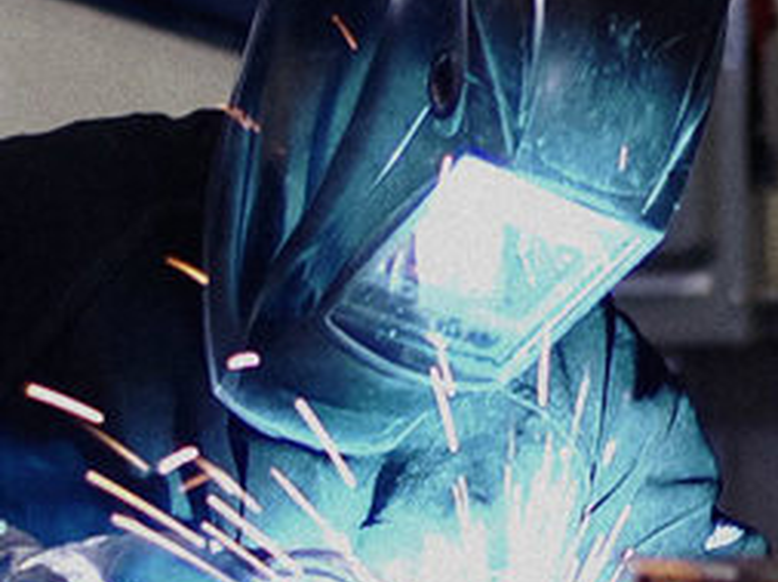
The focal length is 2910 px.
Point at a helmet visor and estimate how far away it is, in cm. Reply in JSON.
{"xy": [484, 275], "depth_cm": 145.2}
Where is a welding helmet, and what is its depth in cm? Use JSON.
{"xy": [459, 127], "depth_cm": 135.5}
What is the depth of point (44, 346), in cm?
151.9
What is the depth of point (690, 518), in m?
1.670
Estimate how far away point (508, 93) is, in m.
1.342
